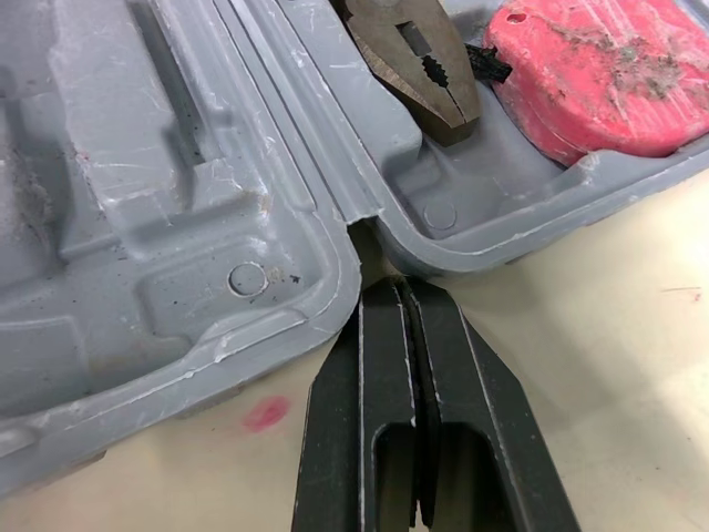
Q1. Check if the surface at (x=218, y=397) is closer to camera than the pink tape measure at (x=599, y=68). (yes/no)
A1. Yes

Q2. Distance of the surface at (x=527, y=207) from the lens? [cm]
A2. 9.2 cm

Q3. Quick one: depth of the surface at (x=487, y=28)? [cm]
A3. 11.5 cm

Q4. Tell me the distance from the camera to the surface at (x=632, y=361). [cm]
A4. 10.1 cm

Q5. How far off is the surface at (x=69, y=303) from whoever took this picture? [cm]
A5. 8.3 cm

